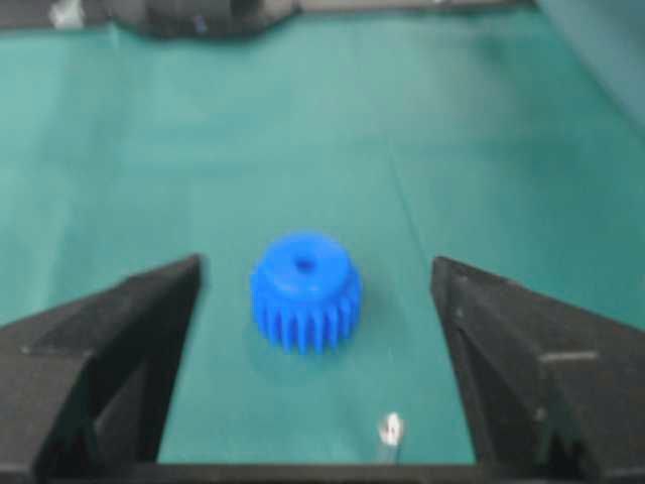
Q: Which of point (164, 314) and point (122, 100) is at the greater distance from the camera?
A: It's point (122, 100).
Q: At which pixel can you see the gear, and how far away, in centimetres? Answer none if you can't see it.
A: (303, 290), 36 cm
